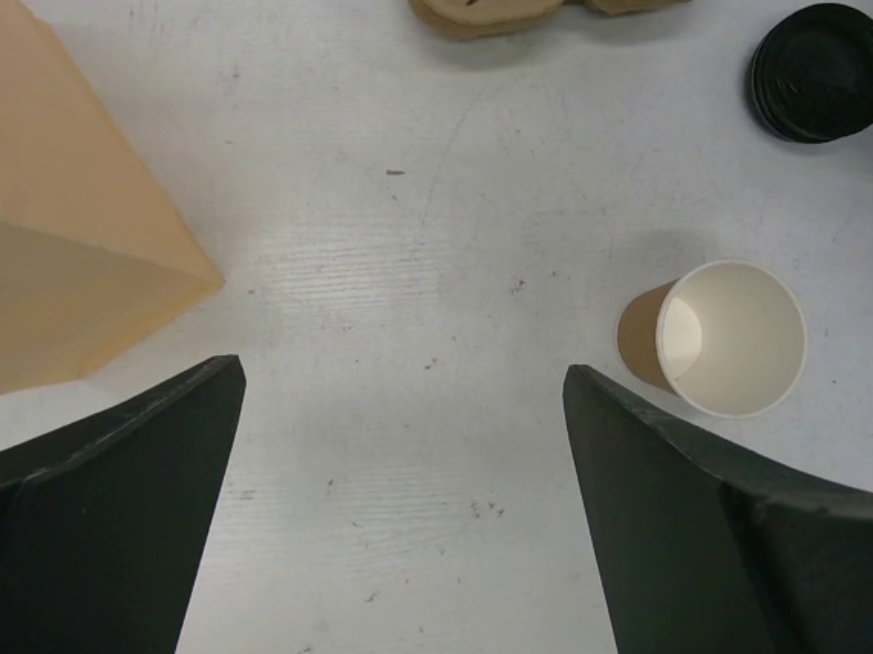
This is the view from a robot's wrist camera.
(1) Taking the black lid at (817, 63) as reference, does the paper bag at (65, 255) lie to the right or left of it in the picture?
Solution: left
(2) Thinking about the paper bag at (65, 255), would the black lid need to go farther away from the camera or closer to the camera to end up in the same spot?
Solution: closer
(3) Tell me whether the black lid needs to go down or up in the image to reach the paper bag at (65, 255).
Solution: down
